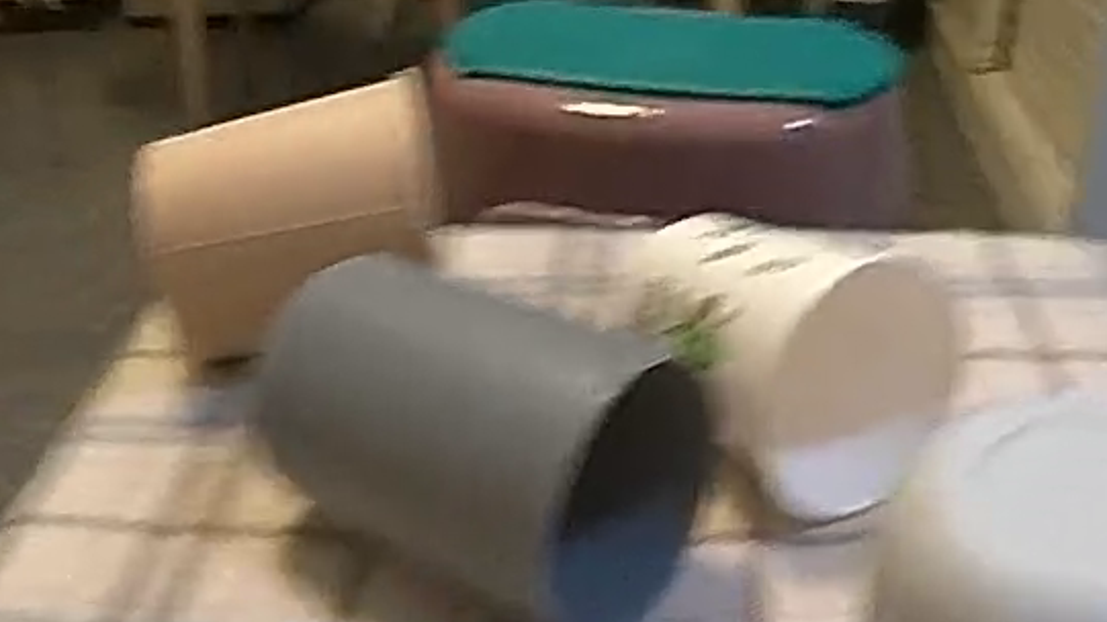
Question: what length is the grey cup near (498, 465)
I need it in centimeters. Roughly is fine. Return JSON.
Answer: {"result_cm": 11}

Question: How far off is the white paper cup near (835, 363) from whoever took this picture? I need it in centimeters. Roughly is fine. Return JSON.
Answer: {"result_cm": 32}

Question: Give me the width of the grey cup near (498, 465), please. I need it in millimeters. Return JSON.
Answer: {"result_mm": 66}

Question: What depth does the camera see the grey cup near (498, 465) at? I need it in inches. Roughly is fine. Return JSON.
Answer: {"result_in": 10}

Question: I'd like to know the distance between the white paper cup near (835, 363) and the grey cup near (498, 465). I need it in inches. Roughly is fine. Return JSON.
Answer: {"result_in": 4}

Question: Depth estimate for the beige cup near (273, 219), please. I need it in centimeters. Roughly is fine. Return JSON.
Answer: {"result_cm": 36}

